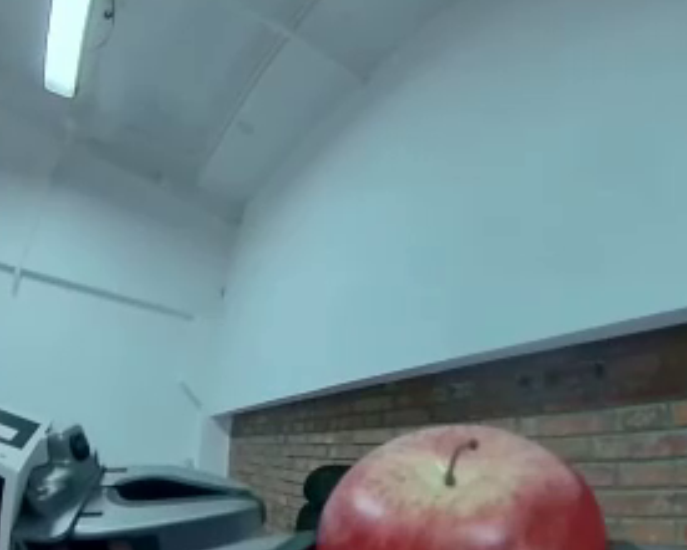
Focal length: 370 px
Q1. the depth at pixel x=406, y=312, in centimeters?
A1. Roughly 104.8 cm.

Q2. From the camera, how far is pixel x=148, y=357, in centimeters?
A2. That's 241.0 cm.

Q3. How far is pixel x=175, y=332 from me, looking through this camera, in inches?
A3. 101.0 in, roughly.

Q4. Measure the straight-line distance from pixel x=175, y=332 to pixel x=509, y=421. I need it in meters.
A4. Around 2.326 m.

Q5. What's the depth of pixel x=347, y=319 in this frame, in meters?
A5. I'd say 1.301 m.

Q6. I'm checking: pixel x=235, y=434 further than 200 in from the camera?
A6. No

